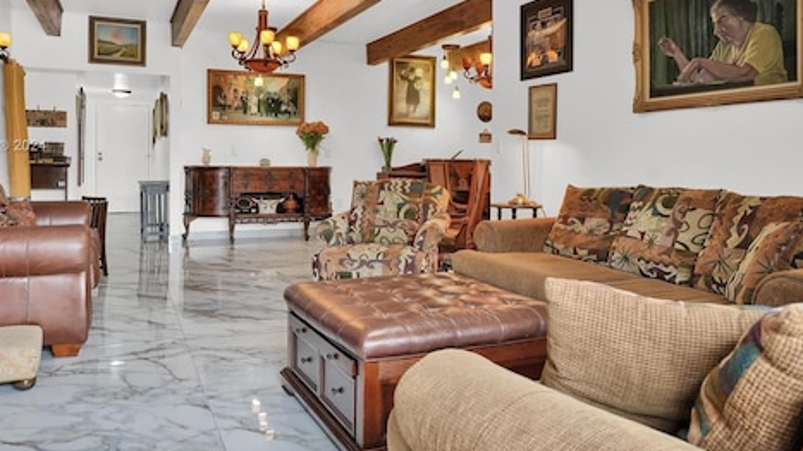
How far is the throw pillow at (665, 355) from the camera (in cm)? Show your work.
Edges: (545, 281), (761, 316)
True size ≈ 36.5 cm
Apparent size = sqrt((761 - 545)^2 + (316 - 281)^2) = 219 px
Focal length ≈ 640 px
Distance from the camera = focal length * true size / apparent size = 640 * 36.5 / 219 = 106.7 cm
